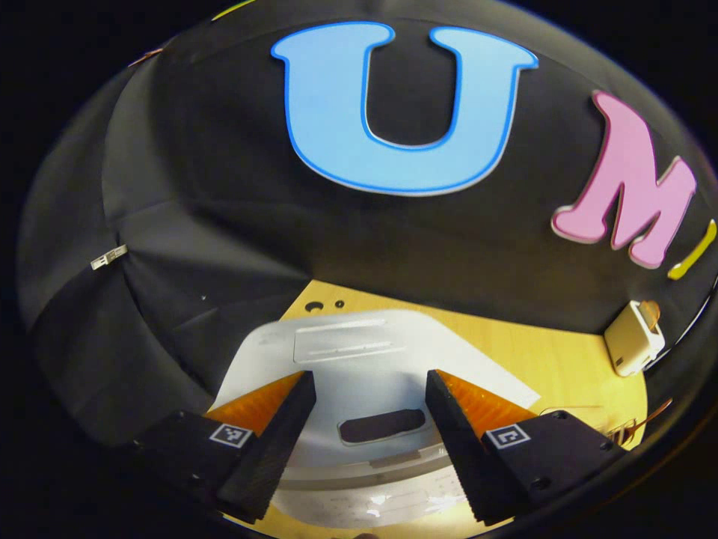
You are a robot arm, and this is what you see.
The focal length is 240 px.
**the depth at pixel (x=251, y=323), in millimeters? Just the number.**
670

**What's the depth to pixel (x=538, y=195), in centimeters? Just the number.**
25.1

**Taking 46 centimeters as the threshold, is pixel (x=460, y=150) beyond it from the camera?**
no

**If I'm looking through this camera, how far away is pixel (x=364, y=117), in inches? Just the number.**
9.5

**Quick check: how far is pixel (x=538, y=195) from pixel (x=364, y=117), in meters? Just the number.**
0.262

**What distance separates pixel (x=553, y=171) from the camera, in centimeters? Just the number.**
21.5

